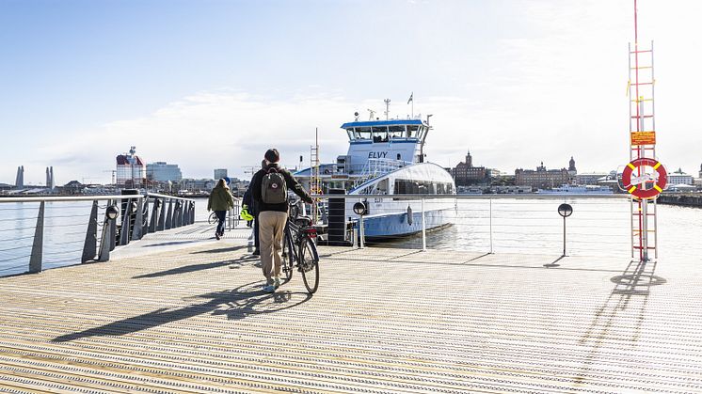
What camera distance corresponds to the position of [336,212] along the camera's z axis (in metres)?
10.4

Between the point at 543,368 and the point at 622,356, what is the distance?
618mm

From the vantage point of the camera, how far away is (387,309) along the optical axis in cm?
457

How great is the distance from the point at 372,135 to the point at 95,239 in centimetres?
2194

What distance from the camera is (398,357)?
3227 mm

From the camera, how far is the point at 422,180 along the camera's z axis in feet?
82.1

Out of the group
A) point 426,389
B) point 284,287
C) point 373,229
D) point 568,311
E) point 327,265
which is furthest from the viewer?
point 373,229

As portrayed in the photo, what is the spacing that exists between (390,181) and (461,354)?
58.2ft

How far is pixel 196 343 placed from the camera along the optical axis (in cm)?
355

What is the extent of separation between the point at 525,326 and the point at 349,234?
26.9ft

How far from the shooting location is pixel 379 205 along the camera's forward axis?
1941 cm

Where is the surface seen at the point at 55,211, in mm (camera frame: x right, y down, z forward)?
(-35377, 1693, 60281)

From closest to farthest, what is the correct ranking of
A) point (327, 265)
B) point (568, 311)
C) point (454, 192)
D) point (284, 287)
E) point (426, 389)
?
point (426, 389) → point (568, 311) → point (284, 287) → point (327, 265) → point (454, 192)

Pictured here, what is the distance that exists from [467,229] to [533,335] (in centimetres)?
2829

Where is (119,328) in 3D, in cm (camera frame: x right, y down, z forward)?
(-180, 102, 391)

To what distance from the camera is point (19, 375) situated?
9.35ft

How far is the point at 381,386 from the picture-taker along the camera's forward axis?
108 inches

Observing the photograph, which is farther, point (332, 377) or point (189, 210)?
point (189, 210)

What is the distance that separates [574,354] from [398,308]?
169cm

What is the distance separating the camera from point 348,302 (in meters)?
4.89

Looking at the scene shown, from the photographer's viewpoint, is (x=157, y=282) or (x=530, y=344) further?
(x=157, y=282)

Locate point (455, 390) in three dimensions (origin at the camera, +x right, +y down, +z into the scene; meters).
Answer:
(0.56, 1.03, 2.67)

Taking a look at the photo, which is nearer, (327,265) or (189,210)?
(327,265)
